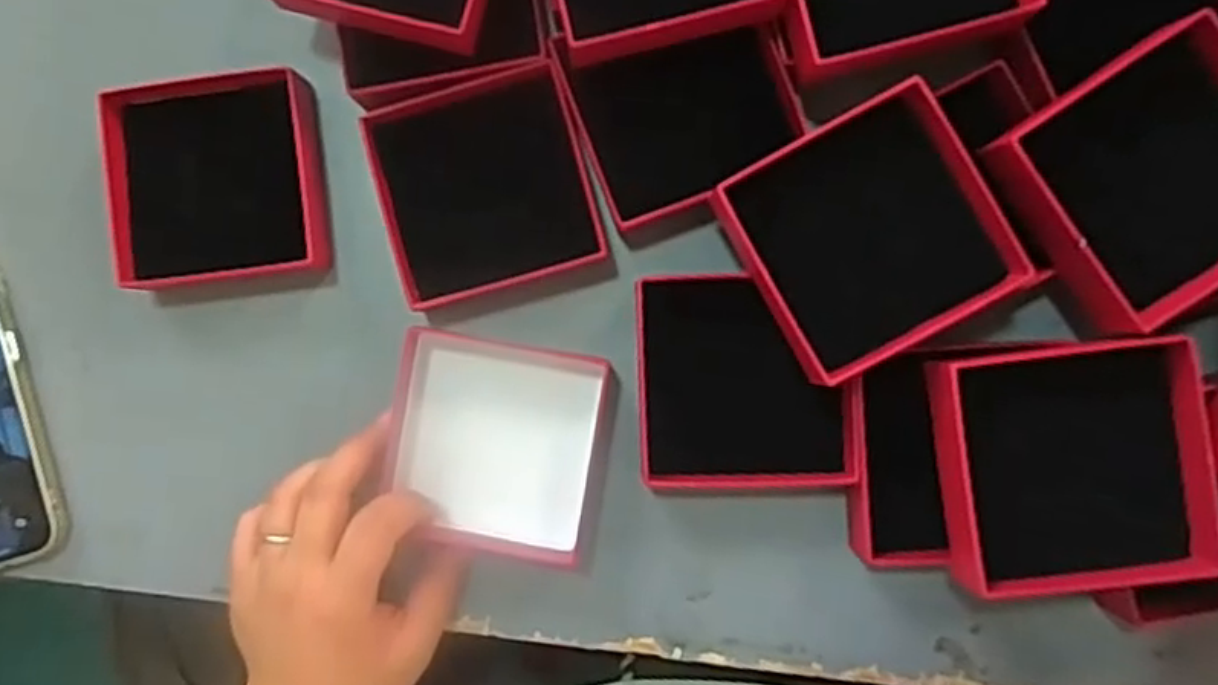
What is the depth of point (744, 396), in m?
0.40
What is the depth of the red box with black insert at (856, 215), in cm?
38.3
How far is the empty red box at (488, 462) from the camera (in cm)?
44.1
